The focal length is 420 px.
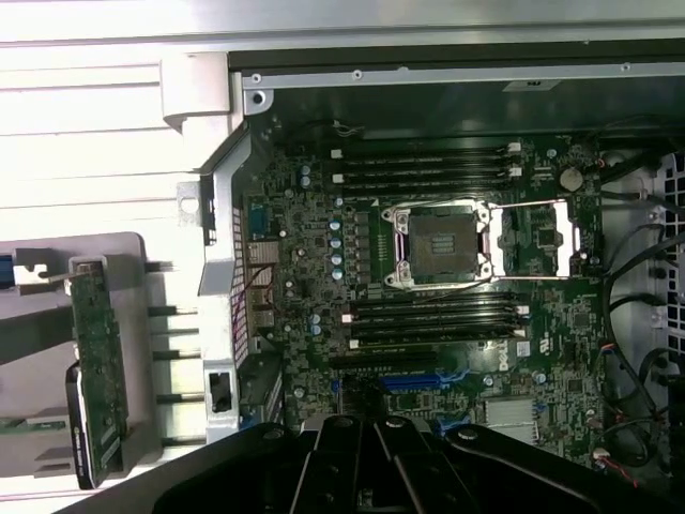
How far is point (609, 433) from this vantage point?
370 millimetres

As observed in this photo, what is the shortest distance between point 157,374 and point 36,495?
156 millimetres

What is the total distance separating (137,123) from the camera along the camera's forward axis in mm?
369

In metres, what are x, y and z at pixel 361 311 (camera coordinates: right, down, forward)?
(0.016, 0.041, 0.356)

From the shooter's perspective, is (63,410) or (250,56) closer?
(250,56)

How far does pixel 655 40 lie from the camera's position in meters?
0.211

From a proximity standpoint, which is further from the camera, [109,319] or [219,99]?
[109,319]

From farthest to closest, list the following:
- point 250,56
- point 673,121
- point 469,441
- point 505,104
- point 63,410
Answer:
point 63,410
point 673,121
point 505,104
point 250,56
point 469,441

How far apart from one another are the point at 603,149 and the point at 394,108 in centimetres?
22.3

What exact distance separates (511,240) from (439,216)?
2.60 inches

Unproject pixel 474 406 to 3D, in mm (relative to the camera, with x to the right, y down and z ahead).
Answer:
(116, 126, 366)

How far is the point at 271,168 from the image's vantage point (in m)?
0.354

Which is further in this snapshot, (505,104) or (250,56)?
(505,104)

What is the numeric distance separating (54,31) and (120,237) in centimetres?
18.8

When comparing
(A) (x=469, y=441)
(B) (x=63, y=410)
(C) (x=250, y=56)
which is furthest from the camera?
(B) (x=63, y=410)

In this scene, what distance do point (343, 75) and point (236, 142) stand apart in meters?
0.065

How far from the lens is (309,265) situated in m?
0.358

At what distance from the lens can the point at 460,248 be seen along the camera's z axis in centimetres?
35.9

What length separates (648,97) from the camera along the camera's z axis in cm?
26.4

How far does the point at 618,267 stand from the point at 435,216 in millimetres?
169

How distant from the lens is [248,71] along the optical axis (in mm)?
206

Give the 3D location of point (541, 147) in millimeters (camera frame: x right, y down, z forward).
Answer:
(172, -99, 360)

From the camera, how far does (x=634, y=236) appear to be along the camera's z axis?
36.9cm
